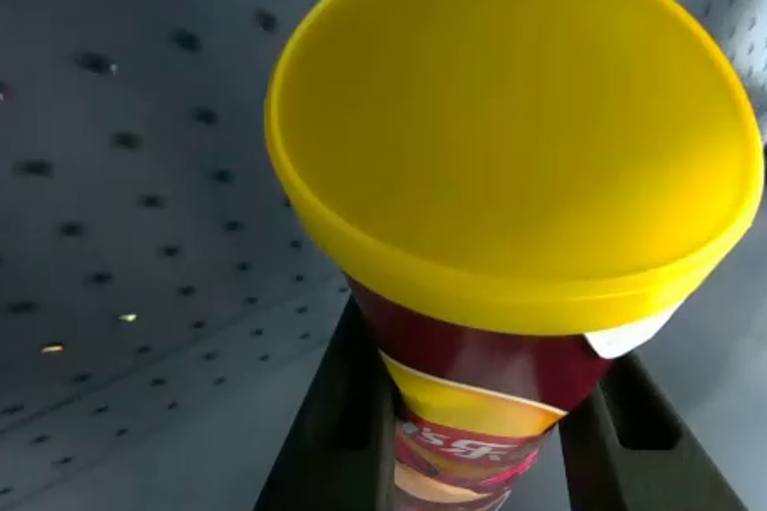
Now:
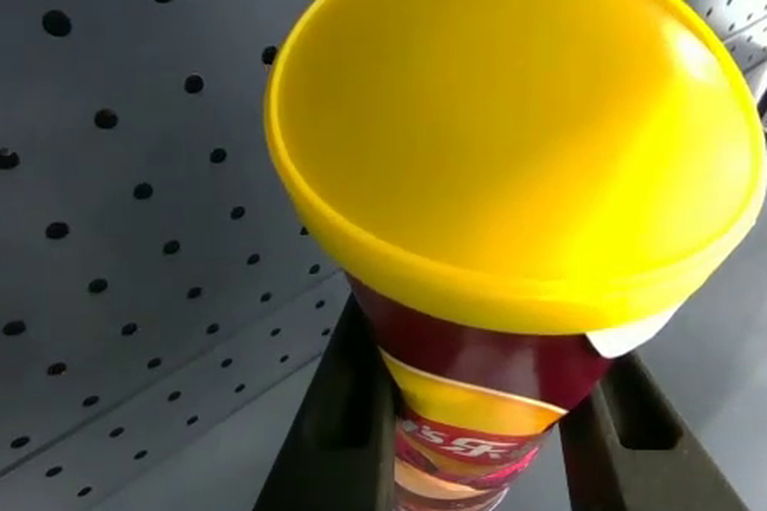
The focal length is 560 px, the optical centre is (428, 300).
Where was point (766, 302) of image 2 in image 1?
[758, 312]
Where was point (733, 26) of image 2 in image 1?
[752, 72]
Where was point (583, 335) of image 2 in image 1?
on the gripper
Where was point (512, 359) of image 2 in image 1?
on the gripper
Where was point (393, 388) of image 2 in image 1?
on the gripper
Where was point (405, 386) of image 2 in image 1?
on the gripper
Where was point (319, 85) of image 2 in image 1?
on the gripper
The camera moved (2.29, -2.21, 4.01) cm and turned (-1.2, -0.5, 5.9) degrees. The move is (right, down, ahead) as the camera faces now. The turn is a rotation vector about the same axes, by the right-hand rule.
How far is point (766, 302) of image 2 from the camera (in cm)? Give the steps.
Same point in image 1: (758, 312)
Lens distortion: small
Corrected for the turn = (758, 312) rotated by (1.2, 0.5, -5.9) degrees = (764, 266)
Parallax in y = 266 - 302 = -36 px
Pixels from centre = 266 - 300 = -34 px
Depth = (focal length · move down - pixels from centre · move ahead) / parallax = (560 · (-2.21) - (-34) · 4.01) / (-36) = (-1237.6 - (-136.34)) / (-36) = -1101.26 / (-36) = 30.6 cm
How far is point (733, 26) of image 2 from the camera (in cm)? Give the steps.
Same point in image 1: (752, 72)
Lens distortion: small
Corrected for the turn = (752, 72) rotated by (1.2, 0.5, -5.9) degrees = (735, 24)
Parallax in x = 735 - 733 = 2 px, too small to triangulate
Depth ≈ 37.3 cm
